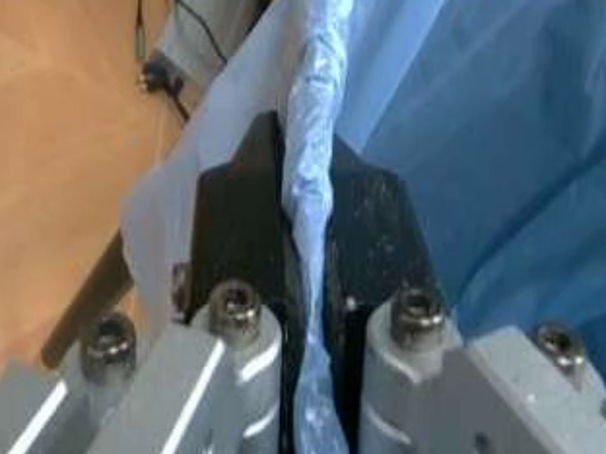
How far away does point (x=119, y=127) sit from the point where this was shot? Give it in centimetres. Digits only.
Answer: 98.3
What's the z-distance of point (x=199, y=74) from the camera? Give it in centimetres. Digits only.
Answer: 105.0
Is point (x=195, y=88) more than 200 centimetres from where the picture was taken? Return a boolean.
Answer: false
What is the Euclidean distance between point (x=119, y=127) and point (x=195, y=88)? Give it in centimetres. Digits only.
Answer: 14.1
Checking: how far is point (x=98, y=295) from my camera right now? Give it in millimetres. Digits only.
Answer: 621
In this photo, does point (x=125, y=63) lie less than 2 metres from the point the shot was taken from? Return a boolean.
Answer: true
